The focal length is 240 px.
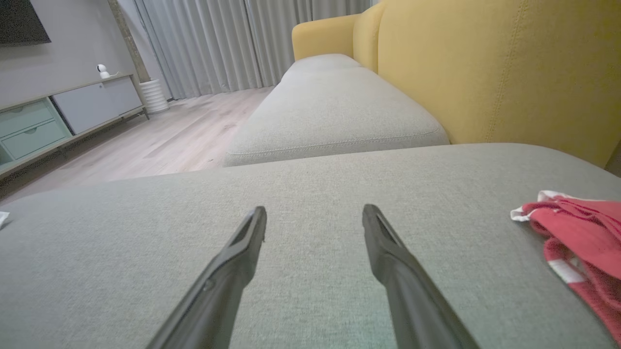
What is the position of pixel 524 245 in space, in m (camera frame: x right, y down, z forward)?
(0.174, 0.042, 0.190)

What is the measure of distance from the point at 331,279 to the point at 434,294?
127mm

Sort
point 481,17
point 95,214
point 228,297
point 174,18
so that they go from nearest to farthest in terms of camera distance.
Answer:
point 228,297, point 95,214, point 481,17, point 174,18

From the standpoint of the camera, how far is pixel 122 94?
2305mm

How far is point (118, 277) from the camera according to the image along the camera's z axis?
0.694ft

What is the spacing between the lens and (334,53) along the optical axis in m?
2.388

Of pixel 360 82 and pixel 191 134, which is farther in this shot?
pixel 191 134

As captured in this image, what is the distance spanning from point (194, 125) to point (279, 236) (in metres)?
2.257

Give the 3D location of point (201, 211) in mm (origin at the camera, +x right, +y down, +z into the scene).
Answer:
(-130, 20, 282)

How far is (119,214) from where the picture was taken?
0.305 meters

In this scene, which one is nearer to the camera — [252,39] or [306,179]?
[306,179]

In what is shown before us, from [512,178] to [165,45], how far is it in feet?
13.671

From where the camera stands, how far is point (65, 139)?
5.781 feet

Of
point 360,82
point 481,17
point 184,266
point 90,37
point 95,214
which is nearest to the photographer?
point 184,266

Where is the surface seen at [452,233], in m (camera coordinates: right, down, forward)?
(0.124, 0.035, 0.208)

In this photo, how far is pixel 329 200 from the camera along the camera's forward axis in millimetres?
268

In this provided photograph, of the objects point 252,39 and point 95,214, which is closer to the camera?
point 95,214

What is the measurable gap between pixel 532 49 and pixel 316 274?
1.659 feet

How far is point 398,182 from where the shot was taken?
0.940 feet

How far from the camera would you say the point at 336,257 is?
0.658 feet

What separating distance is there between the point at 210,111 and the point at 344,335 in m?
2.808

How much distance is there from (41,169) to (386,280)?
2.694 metres

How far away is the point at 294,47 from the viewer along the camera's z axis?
2.463m
